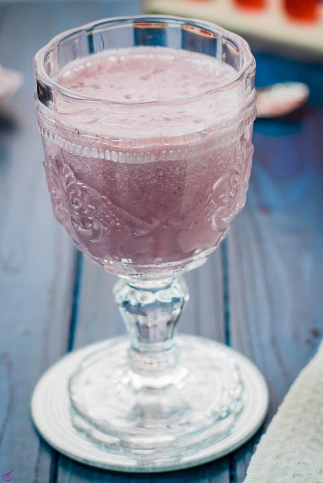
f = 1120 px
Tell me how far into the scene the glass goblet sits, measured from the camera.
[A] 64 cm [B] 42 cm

B

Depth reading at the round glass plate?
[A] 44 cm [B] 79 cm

A

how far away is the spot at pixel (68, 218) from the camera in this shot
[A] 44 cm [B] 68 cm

A

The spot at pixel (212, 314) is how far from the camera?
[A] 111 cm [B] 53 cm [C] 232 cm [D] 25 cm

B

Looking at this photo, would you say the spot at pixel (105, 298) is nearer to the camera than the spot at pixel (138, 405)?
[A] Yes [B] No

B

